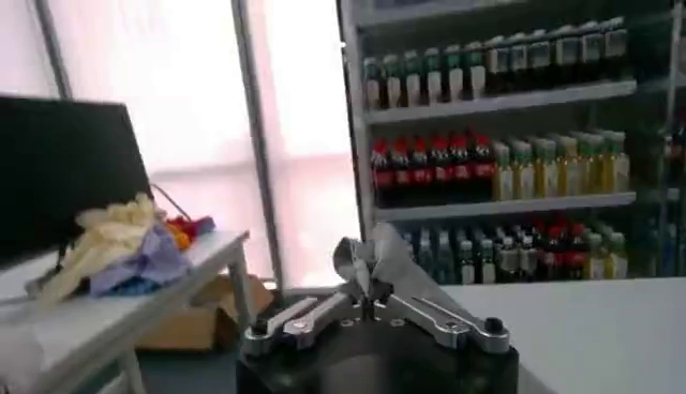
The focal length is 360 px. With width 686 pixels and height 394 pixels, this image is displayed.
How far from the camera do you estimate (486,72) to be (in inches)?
47.78

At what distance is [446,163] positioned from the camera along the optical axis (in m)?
1.26

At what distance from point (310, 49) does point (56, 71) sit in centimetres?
155.8

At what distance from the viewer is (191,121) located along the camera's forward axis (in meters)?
2.08

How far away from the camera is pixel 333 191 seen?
6.549ft

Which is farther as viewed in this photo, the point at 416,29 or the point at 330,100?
the point at 330,100

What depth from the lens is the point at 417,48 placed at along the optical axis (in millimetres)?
1490

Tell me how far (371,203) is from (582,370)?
1.02 meters

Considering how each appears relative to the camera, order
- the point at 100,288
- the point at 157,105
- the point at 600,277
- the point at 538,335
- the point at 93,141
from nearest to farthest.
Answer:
the point at 538,335, the point at 100,288, the point at 93,141, the point at 600,277, the point at 157,105

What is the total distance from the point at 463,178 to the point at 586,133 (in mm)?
453

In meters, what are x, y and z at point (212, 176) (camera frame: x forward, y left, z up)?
(2.129, 0.791, 0.153)

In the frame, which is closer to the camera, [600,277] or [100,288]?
[100,288]

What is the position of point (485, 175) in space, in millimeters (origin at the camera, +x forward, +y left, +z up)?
(1246, -497, 94)

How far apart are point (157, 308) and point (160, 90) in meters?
1.79

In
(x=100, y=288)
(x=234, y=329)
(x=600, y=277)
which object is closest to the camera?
(x=100, y=288)

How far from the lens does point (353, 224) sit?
202.0cm

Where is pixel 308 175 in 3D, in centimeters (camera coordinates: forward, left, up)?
(200.4, 20.3, 15.0)

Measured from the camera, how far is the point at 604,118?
1.36 metres

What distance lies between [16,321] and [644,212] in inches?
64.67

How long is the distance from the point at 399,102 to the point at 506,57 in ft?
1.25

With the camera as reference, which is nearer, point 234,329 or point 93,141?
point 93,141

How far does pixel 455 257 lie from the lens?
134.7cm

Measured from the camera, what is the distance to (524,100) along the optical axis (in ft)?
3.85
